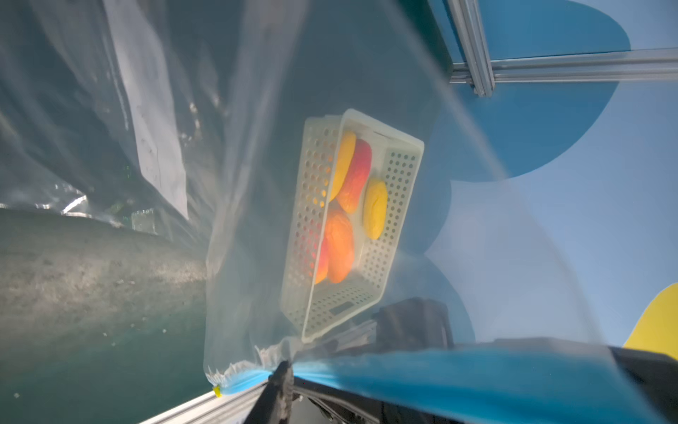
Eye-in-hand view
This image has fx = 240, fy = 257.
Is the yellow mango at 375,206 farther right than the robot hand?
Yes.

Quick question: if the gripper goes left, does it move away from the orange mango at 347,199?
Yes.

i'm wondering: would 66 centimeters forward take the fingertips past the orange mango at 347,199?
Yes.

